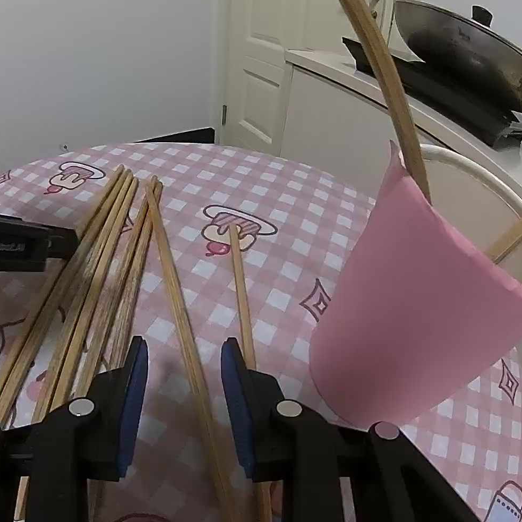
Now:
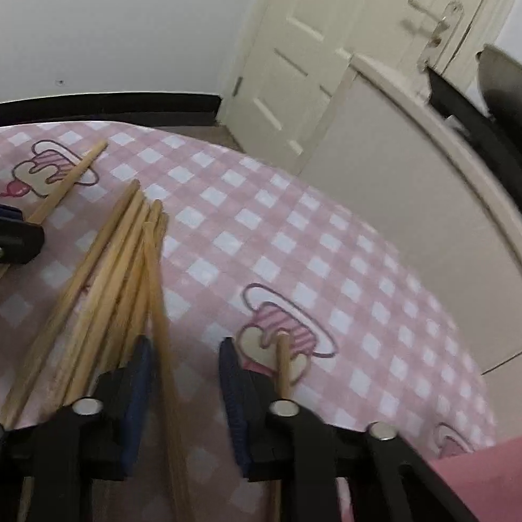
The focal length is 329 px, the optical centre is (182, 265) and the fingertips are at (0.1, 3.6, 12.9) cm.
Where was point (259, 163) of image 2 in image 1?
[234, 151]
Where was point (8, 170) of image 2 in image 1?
[46, 181]
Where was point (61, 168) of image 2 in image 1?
[81, 173]
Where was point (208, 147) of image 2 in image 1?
[197, 149]
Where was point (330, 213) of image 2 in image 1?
[294, 169]
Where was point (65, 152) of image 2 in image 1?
[81, 165]
